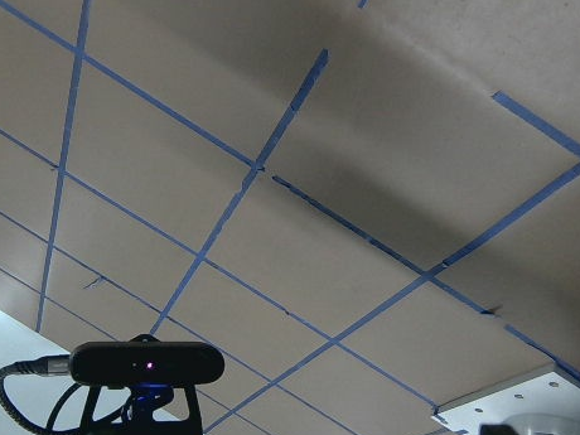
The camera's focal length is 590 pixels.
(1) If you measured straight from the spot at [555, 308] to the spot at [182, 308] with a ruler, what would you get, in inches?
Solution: About 23.4 in apart.
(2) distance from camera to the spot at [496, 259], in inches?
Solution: Its depth is about 25.4 in.
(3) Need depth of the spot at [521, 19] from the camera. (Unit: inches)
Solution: Roughly 18.0 in from the viewpoint.
